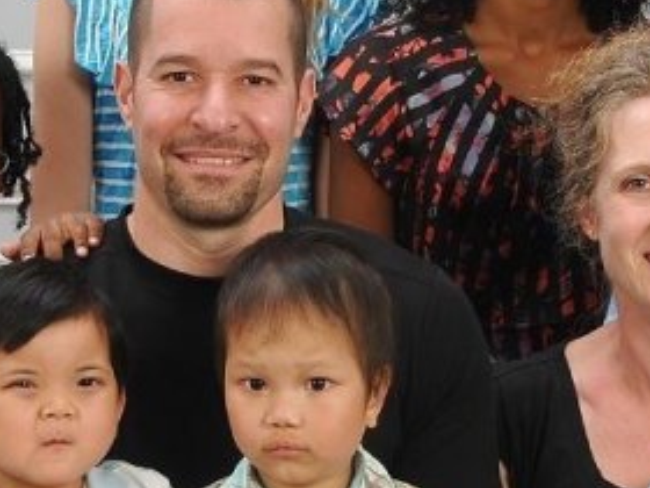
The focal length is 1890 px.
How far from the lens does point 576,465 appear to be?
88.1 inches

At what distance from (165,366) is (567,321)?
74 cm

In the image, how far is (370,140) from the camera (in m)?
2.64

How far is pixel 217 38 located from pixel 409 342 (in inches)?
16.5

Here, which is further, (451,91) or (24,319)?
(451,91)

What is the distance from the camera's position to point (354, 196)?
2694mm

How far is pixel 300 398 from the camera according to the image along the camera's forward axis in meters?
1.95

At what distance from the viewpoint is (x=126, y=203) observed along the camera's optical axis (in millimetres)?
2826

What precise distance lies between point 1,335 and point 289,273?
1.04 feet

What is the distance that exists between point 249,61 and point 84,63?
624 mm

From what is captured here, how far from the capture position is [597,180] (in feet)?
7.44

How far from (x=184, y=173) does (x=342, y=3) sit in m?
0.77

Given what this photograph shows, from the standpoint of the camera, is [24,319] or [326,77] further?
[326,77]

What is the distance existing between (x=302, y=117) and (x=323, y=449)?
0.51 m

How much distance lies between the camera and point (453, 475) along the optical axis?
7.12 ft

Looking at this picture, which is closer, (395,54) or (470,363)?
(470,363)

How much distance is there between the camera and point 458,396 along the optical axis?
86.6 inches

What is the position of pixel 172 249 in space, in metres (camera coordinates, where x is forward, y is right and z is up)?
(2.26, -0.18, -0.01)

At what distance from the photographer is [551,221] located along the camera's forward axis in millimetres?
2659

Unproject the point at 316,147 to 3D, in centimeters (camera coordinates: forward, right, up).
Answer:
(279, -1, 14)

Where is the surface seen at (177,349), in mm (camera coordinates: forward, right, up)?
(2242, -173, -125)
